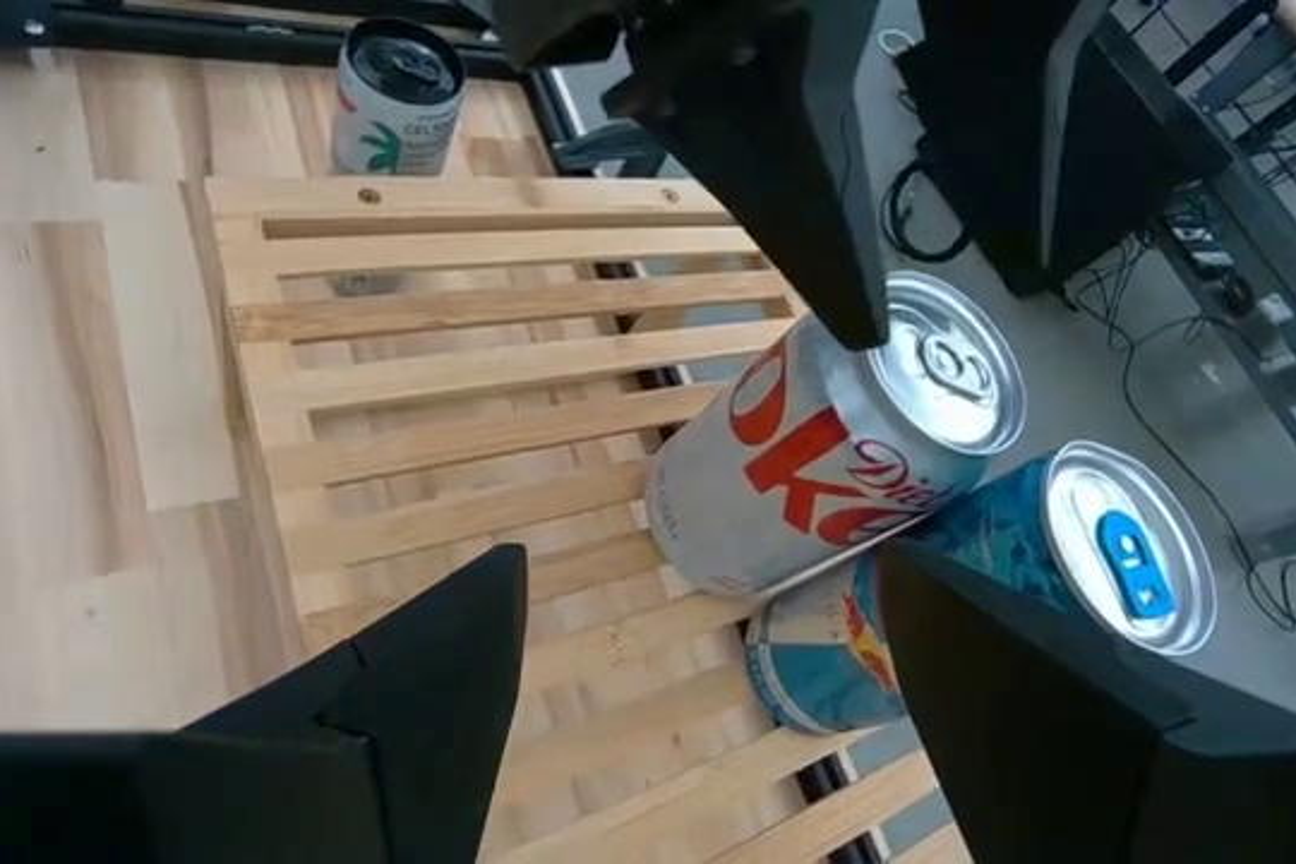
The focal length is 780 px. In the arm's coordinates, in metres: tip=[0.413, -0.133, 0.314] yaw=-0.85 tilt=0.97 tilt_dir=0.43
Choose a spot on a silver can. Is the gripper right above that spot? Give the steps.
Silver can: at (397, 68)
Going straight down, the gripper lands at: (396, 809)
Offset right in the picture ≈ -0.071 m
Offset up in the picture ≈ 0.295 m
Picture right, in the arm's axes = (cos(yaw), sin(yaw)) = (cos(-0.85), sin(-0.85)) = (0.660, -0.751)
Picture up, in the arm's axes = (-sin(yaw), cos(yaw)) = (0.751, 0.660)
Move = offset right × picture right + offset up × picture up = -0.071 × (0.660, -0.751) + 0.295 × (0.751, 0.660) = (0.175, 0.248) m
Goal = tip + move = (0.413, -0.133) + (0.175, 0.248) = (0.588, 0.115) m
Length of the move = √(0.175² + 0.248²) = 0.304 m
Lined up (within 0.02 m)? 0.304 ≥ 0.02, so no
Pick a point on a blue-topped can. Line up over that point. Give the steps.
Blue-topped can: at (1074, 529)
Going straight down, the gripper lands at: (396, 809)
Offset right in the picture ≈ 0.103 m
Offset up in the picture ≈ 0.033 m
Picture right, in the arm's axes = (cos(yaw), sin(yaw)) = (cos(-0.85), sin(-0.85)) = (0.660, -0.751)
Picture up, in the arm's axes = (-sin(yaw), cos(yaw)) = (0.751, 0.660)
Move = offset right × picture right + offset up × picture up = 0.103 × (0.660, -0.751) + 0.033 × (0.751, 0.660) = (0.093, -0.056) m
Goal = tip + move = (0.413, -0.133) + (0.093, -0.056) = (0.506, -0.189) m
Length of the move = √(0.093² + (-0.056)²) = 0.109 m
Lined up to begin with (within 0.02 m)? 0.109 ≥ 0.02, so no
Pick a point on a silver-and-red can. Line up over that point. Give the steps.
Silver-and-red can: at (846, 435)
Going straight down, the gripper lands at: (396, 809)
Offset right in the picture ≈ 0.062 m
Offset up in the picture ≈ 0.061 m
Picture right, in the arm's axes = (cos(yaw), sin(yaw)) = (cos(-0.85), sin(-0.85)) = (0.660, -0.751)
Picture up, in the arm's axes = (-sin(yaw), cos(yaw)) = (0.751, 0.660)
Move = offset right × picture right + offset up × picture up = 0.062 × (0.660, -0.751) + 0.061 × (0.751, 0.660) = (0.087, -0.006) m
Goal = tip + move = (0.413, -0.133) + (0.087, -0.006) = (0.500, -0.139) m
Length of the move = √(0.087² + (-0.006)²) = 0.087 m
Lined up to begin with (within 0.02 m)? 0.087 ≥ 0.02, so no
